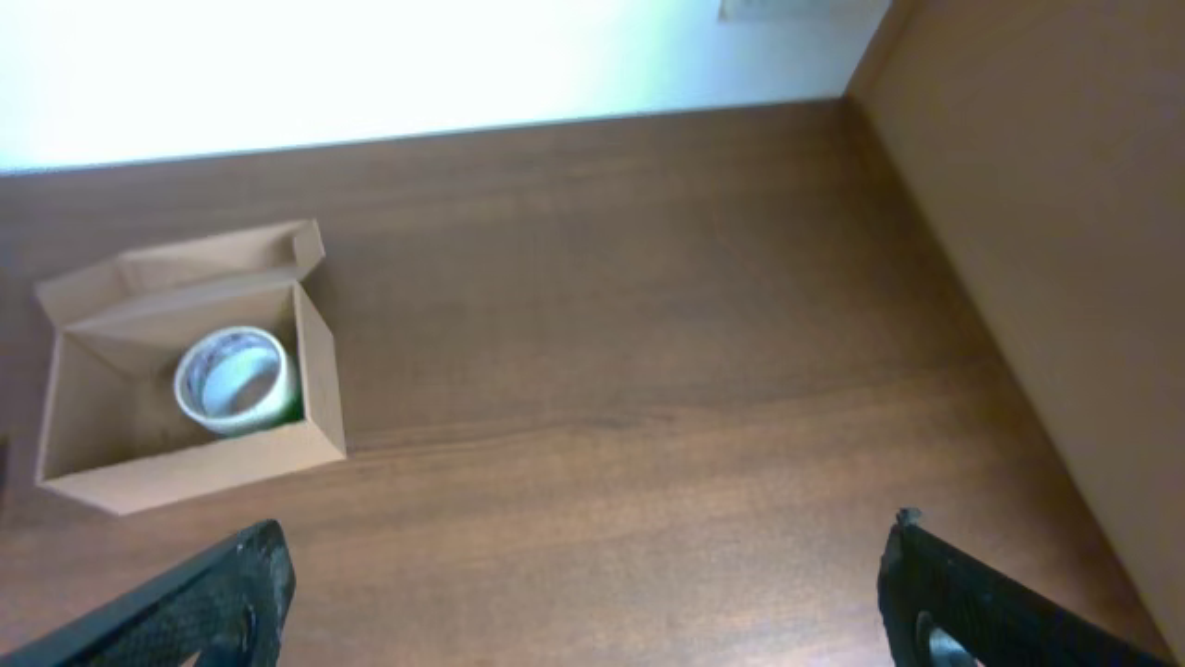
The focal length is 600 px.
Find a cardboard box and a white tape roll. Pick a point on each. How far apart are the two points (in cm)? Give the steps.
Cardboard box: pixel (113, 323), depth ≈ 51.8 cm
White tape roll: pixel (236, 380), depth ≈ 54.8 cm
Difference across the image ≈ 10.4 cm
Depth difference = 54.8 − 51.8 = 3.0 cm
Straight-line distance = √(difference across the image² + depth difference²) = √(10.4² + 3.0²) = 10.8 cm
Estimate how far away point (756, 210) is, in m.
0.729
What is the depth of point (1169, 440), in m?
0.496
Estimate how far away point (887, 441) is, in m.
0.590
